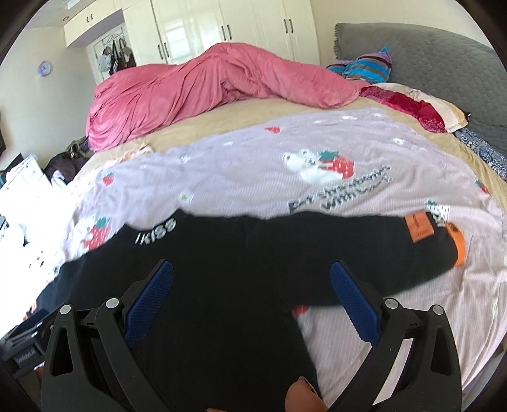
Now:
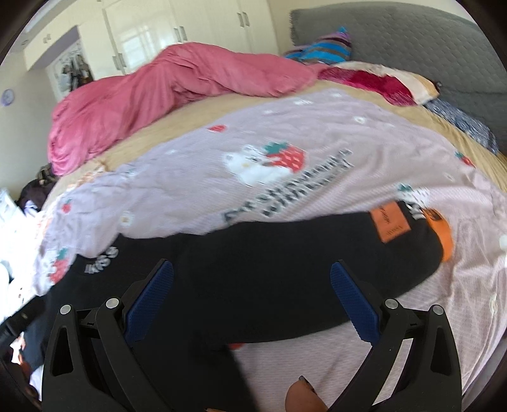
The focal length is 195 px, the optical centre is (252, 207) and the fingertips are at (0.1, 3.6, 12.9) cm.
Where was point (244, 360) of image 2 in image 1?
[306, 324]
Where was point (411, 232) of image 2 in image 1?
[435, 235]
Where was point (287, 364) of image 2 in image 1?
[341, 330]
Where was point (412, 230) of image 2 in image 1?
[435, 234]
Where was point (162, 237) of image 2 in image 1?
[226, 217]
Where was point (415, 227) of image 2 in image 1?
[438, 232]
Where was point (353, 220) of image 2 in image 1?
[392, 222]
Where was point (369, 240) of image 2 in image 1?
[403, 239]
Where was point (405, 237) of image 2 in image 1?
[430, 239]
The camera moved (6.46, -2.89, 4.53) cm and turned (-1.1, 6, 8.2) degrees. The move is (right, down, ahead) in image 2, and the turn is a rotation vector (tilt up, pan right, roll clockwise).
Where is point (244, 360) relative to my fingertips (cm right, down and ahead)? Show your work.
Match in image 1: (306, 324)
Lens distortion: too large to triangulate
Depth ≈ 14.7 cm
Right of the camera ≈ -0.8 cm
Down from the camera ≈ 14.9 cm
Offset = (right, down, depth) − fingertips = (-0.8, 14.9, 14.7) − (0.1, 3.6, 12.9) = (-0.9, 11.3, 1.8) cm
Between the fingers? no
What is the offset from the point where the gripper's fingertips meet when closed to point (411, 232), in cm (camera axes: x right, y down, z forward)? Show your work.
Match in image 1: (435, 235)
Lens distortion: too large to triangulate
Depth ≈ 17.8 cm
Right of the camera ≈ 19.6 cm
Down from the camera ≈ 3.0 cm
Offset = (right, down, depth) − fingertips = (19.6, 3.0, 17.8) − (0.1, 3.6, 12.9) = (19.5, -0.6, 4.9) cm
Between the fingers? no
